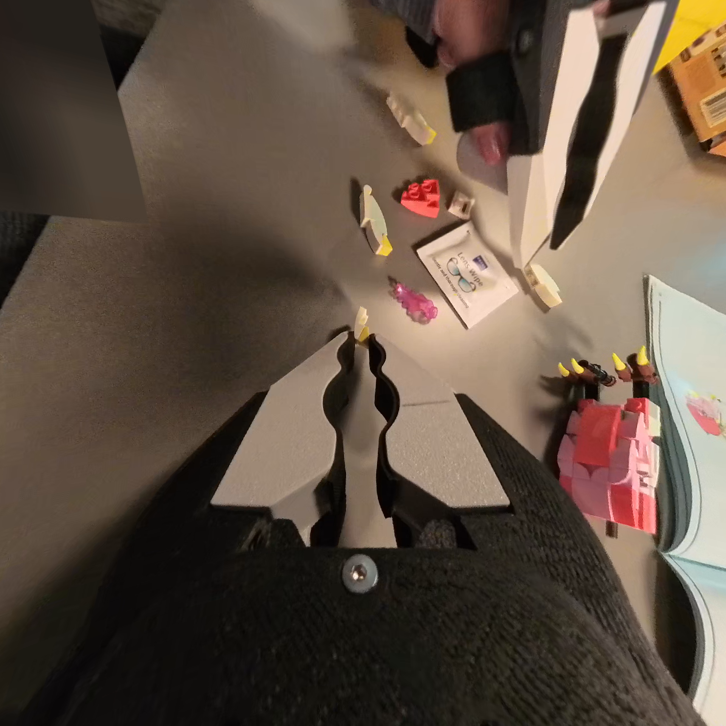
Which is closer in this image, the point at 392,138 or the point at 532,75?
the point at 532,75

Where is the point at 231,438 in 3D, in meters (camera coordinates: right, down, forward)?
(-0.035, 0.020, 0.081)

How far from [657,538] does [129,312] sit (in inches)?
12.18

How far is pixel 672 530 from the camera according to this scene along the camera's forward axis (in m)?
0.18

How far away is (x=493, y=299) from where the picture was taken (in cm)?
18.9

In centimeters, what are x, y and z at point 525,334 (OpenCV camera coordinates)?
(10.2, -1.8, 19.1)

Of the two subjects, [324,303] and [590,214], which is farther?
[590,214]

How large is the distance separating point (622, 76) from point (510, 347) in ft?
0.42

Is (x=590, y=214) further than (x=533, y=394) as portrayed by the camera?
Yes

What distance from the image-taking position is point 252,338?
14.2cm

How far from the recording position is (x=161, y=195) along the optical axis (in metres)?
0.15

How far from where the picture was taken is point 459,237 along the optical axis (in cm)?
19.0

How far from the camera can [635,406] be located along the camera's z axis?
0.523 feet

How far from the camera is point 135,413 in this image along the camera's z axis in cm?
12.2

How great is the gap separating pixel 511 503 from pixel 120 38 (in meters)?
0.28

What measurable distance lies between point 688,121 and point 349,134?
40.3 cm

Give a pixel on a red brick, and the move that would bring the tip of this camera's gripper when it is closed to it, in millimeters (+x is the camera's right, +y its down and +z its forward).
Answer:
(420,198), offset (36, -88, 35)

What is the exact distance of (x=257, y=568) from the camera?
51 mm
